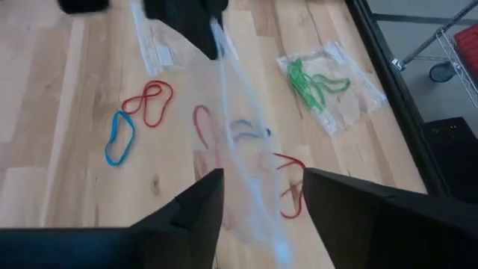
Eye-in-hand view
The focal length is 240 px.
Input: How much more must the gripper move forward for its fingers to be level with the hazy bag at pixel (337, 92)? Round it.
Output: About 0.33m.
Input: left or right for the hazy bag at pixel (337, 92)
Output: Right.
